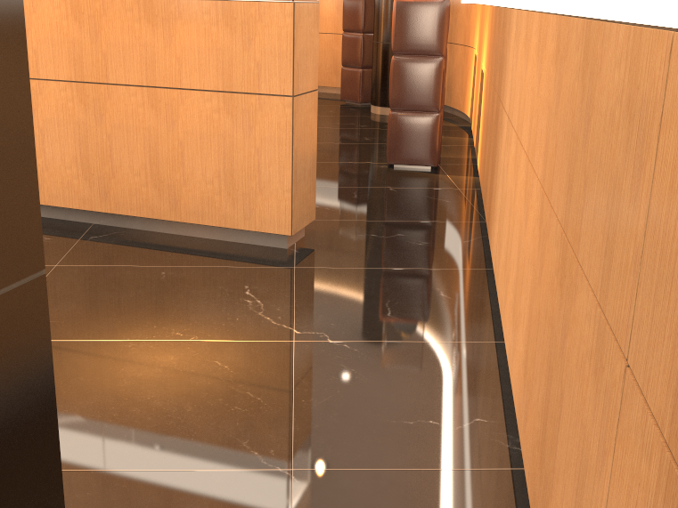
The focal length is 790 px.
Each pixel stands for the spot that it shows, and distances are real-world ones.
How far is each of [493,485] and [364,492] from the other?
0.41 metres

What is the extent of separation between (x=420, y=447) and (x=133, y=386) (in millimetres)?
1151

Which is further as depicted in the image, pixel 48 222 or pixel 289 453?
pixel 48 222

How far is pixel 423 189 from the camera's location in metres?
6.42

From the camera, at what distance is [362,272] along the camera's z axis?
14.6 feet

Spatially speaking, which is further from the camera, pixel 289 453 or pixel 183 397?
pixel 183 397

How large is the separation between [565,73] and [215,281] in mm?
2568

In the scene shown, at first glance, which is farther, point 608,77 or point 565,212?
point 565,212

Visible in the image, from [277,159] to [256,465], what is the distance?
2351mm

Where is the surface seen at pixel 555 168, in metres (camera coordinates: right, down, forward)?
(0.60, -0.24, 2.17)

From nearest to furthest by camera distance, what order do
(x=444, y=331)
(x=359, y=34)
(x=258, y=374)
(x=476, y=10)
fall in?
1. (x=258, y=374)
2. (x=444, y=331)
3. (x=476, y=10)
4. (x=359, y=34)

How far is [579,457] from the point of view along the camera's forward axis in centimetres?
160

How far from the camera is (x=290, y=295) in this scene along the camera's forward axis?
13.3 feet

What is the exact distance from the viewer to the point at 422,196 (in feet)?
20.3

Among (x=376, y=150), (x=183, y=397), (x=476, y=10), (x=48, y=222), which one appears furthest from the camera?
(x=476, y=10)

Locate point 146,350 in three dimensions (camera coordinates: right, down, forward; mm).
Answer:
(-827, 416, 3403)

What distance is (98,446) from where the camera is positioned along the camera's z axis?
8.83 ft

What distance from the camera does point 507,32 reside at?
4.30 m

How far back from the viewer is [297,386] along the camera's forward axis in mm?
3136

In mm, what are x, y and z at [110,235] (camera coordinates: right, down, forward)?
(-1441, -119, 4982)

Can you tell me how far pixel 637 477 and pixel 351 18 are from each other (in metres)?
10.5

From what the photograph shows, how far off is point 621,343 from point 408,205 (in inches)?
181

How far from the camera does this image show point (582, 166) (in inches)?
69.4
